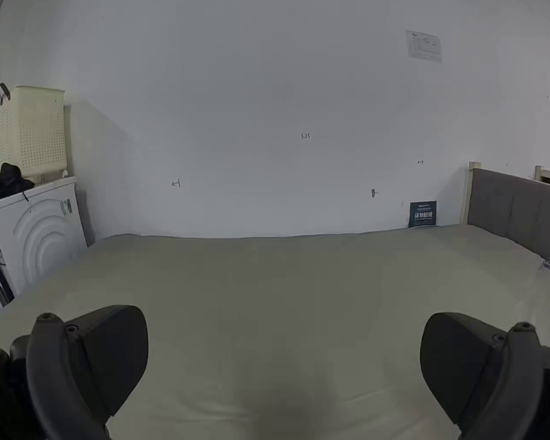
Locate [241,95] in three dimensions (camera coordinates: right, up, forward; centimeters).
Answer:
(-16.0, 56.3, 101.6)

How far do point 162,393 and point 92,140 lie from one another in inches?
51.74

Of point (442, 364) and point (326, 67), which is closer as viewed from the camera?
point (442, 364)

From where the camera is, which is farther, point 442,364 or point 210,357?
point 210,357

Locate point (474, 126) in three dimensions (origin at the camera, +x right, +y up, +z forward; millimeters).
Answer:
(1136, 508, 1015)

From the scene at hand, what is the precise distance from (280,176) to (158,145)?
2.054 ft

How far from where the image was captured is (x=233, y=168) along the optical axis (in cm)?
112.1

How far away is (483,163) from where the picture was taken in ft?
3.534

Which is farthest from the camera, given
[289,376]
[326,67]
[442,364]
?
[326,67]

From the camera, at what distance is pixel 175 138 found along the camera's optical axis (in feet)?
3.539

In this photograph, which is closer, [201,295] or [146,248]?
[201,295]

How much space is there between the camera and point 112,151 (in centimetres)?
109.6

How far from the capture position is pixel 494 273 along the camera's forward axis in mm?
599

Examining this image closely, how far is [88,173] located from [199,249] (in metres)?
0.846

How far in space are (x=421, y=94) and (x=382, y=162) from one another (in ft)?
1.404

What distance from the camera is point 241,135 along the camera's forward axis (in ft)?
3.523

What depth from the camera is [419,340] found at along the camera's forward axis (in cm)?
45.6

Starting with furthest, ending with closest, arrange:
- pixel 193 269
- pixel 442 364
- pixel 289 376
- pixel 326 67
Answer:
1. pixel 326 67
2. pixel 193 269
3. pixel 289 376
4. pixel 442 364

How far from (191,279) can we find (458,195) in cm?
140.7

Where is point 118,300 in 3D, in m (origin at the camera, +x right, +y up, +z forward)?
(-0.480, -0.257, 0.639)

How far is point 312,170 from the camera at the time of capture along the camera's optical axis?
3.667 feet

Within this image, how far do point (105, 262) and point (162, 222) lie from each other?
1.314 ft

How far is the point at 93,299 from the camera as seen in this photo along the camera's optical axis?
627 mm
